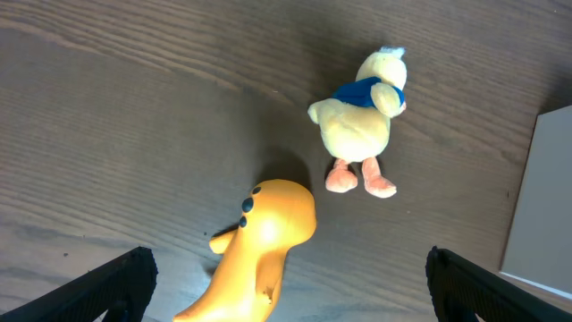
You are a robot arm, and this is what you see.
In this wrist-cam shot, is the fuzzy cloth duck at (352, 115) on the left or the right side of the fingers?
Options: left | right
right
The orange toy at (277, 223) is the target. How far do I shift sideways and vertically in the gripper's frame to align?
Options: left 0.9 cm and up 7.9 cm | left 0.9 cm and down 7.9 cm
left 0.9 cm and down 7.9 cm
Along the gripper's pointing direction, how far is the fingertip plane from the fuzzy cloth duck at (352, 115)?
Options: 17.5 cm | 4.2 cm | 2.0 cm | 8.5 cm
17.5 cm
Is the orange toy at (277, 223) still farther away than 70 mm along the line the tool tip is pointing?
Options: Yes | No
Yes
